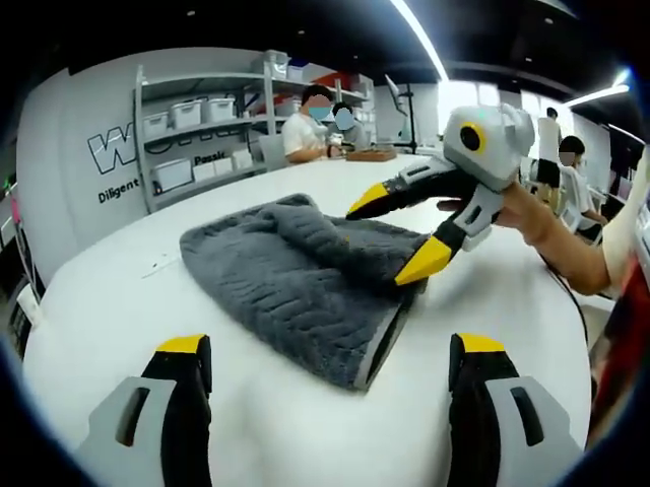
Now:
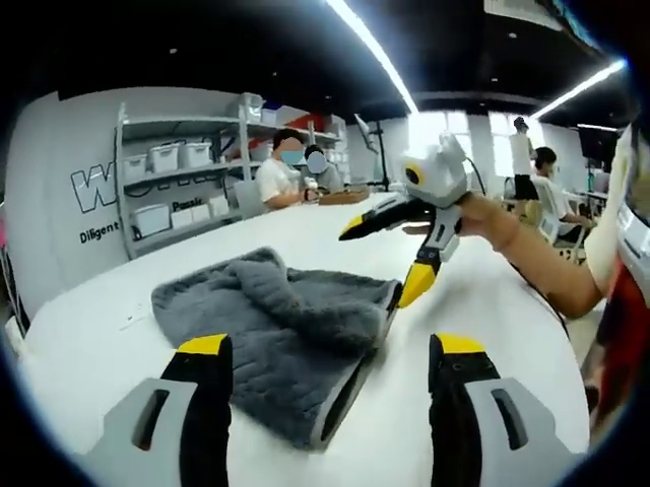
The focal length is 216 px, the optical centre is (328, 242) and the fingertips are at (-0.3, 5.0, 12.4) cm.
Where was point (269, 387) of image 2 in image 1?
[313, 324]
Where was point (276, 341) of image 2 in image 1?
[319, 279]
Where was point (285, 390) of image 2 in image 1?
[330, 327]
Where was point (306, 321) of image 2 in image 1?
[355, 259]
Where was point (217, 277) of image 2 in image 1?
[251, 221]
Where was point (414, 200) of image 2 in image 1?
[456, 170]
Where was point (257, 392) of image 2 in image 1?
[300, 329]
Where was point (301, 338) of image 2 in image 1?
[345, 277]
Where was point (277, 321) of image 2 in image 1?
[318, 261]
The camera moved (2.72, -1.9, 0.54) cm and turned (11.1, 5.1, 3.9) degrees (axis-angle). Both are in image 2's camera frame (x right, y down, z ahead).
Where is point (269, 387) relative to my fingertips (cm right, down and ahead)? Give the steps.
Same point in image 1: (313, 324)
Lens distortion: too large to triangulate
Depth by eye ≈ 13.5 cm
Right of the camera ≈ -4.6 cm
Down from the camera ≈ 11.2 cm
From the fingertips = (right, down, depth) - fingertips = (-4.6, 11.2, 13.5) - (-0.3, 5.0, 12.4) = (-4.3, 6.2, 1.1) cm
Between the fingers? no
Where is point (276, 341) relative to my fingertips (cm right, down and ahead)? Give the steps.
Same point in image 1: (319, 279)
Lens distortion: too large to triangulate
Depth by eye ≈ 18.0 cm
Right of the camera ≈ -4.8 cm
Down from the camera ≈ 9.1 cm
From the fingertips = (right, down, depth) - fingertips = (-4.8, 9.1, 18.0) - (-0.3, 5.0, 12.4) = (-4.5, 4.1, 5.6) cm
Between the fingers? no
